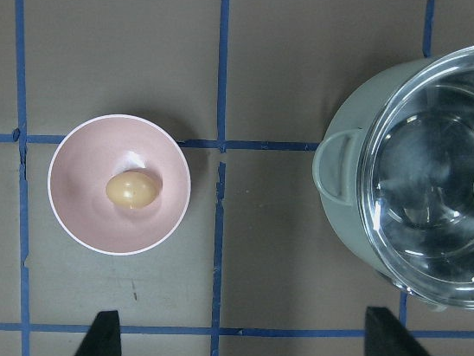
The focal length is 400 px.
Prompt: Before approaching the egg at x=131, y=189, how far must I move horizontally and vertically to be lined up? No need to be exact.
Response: Move the gripper 4 inches to the left and 0 inches up.

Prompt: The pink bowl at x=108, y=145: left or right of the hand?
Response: I'd say left.

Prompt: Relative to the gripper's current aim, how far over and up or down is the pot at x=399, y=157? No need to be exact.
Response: Just 8 inches to the right and 2 inches up.

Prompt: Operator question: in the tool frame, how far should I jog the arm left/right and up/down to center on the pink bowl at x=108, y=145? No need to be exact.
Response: To center the pink bowl at x=108, y=145 on the tool axis, the gripper moves 5 inches to the left and 2 inches up.

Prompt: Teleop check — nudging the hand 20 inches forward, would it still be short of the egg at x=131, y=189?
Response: No

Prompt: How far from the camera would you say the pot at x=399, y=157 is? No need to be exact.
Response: I'd estimate 18 inches.

